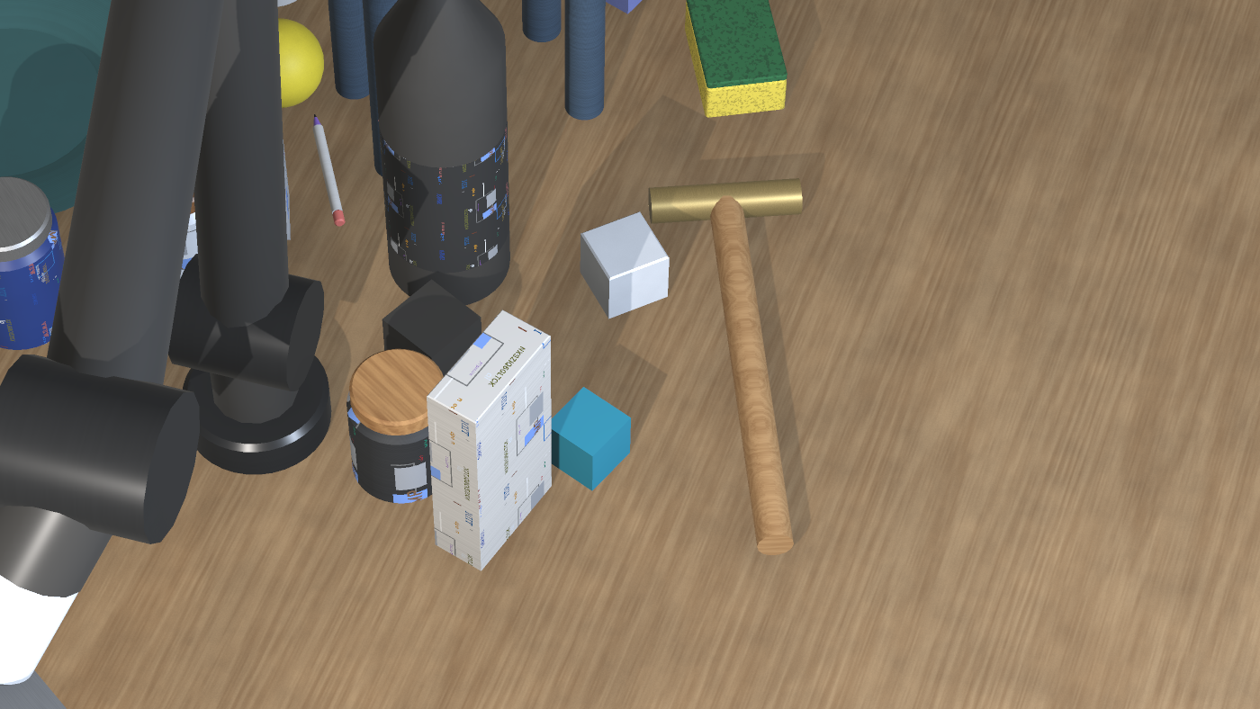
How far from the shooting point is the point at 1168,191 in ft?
7.761

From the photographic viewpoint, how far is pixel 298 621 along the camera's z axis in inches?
83.86

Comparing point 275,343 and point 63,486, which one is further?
point 275,343

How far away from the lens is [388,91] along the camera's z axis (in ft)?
6.975

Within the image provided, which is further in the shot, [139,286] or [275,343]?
[275,343]

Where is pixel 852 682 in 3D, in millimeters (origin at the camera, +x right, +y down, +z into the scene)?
(147, 216, 2109)

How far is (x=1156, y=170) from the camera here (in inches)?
93.60

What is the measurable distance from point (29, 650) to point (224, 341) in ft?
1.789

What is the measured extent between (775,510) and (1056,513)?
0.197 meters

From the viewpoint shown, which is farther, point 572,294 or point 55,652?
point 572,294

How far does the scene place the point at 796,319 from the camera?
2.288m

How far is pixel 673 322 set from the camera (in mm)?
2285

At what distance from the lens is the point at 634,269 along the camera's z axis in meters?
2.254

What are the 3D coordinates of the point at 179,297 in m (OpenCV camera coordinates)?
(-0.297, -0.038, 2.109)

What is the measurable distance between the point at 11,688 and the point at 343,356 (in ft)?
2.281

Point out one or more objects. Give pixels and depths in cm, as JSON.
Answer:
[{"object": "hammer", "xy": [743, 328], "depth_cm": 225.1}]

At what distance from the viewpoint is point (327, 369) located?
7.399 feet

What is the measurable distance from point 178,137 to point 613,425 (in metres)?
0.611
